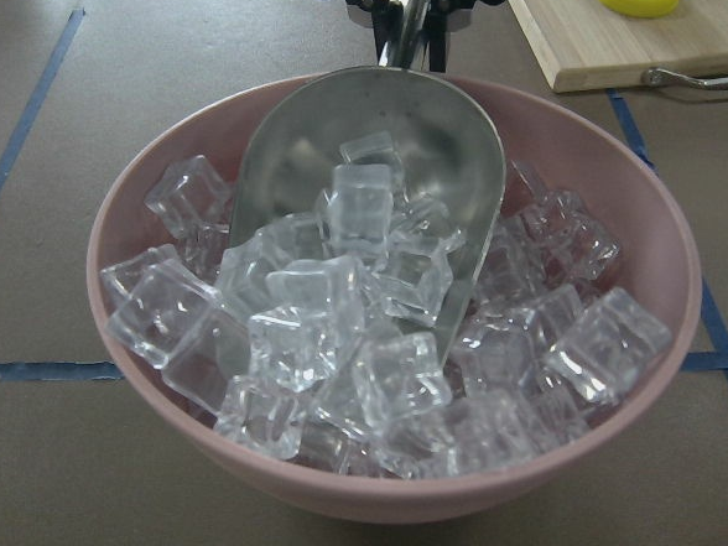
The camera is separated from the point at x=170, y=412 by 16.2 cm.
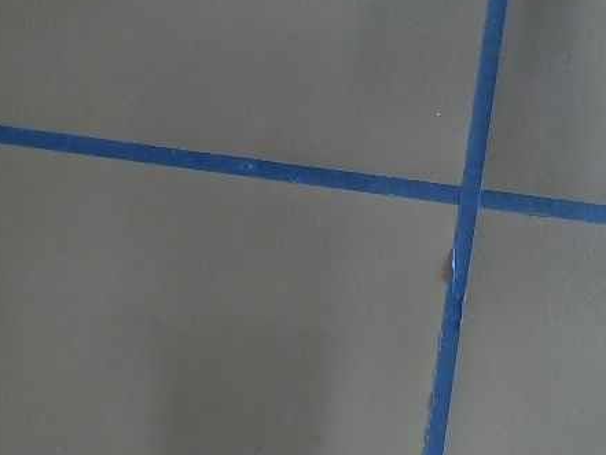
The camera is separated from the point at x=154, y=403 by 34.7 cm.
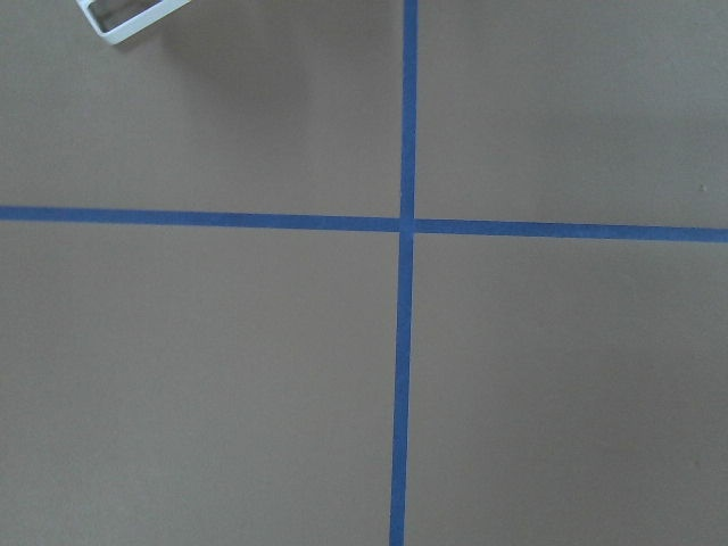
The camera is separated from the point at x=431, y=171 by 36.3 cm.
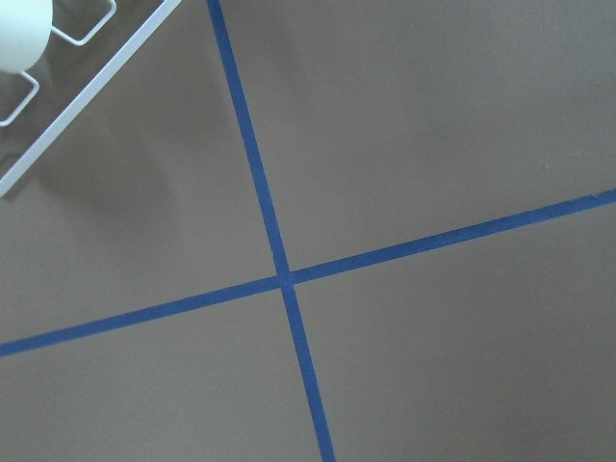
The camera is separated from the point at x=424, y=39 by 33.3 cm.
